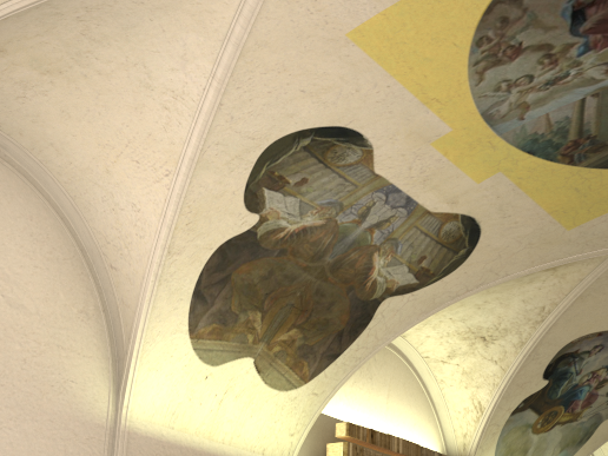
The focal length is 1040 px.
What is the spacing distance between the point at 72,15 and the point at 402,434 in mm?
9389

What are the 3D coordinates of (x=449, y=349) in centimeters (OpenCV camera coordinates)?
(230, 192, 1650)

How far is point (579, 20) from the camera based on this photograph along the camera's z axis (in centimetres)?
996

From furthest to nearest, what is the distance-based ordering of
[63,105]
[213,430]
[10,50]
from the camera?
[213,430] → [63,105] → [10,50]

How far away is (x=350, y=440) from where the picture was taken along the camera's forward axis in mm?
13953

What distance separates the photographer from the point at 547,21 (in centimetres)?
997

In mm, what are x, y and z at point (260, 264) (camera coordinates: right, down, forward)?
(-487, 416, 11827)

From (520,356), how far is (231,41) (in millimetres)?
8632

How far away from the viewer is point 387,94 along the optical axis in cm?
1061

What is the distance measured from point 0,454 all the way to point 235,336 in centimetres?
327

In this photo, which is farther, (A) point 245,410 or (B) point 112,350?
(A) point 245,410

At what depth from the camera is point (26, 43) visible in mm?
9244

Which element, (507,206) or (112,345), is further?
(507,206)

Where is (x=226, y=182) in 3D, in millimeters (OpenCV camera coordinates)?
(-792, -464, 10781)

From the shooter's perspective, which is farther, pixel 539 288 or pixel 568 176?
pixel 539 288

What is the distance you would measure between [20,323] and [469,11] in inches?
207

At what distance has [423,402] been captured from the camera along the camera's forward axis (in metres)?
16.9

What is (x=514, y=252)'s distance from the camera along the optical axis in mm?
13840

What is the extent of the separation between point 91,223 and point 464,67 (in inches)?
165

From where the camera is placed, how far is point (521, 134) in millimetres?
11648

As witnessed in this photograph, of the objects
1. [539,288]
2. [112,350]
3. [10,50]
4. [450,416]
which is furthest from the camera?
[450,416]

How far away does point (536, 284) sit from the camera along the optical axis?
15.1 m

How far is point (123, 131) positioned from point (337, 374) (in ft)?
16.2
